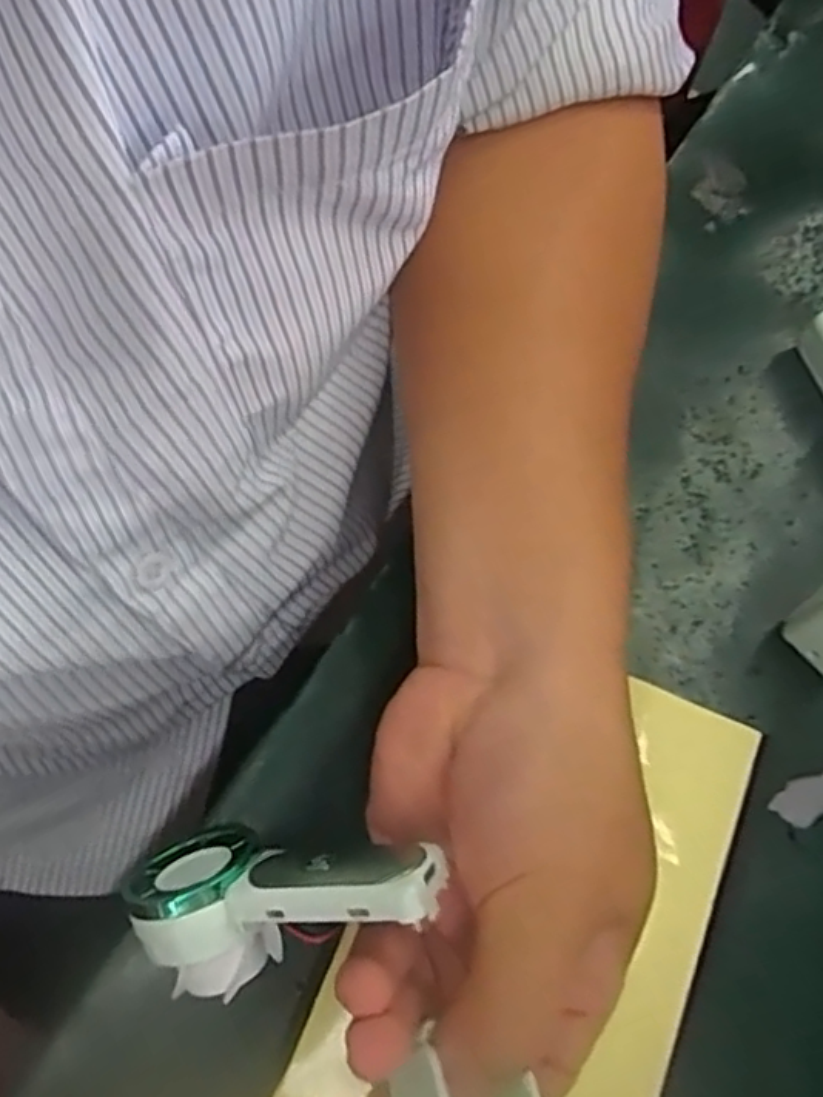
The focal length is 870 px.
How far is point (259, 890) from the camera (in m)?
0.215
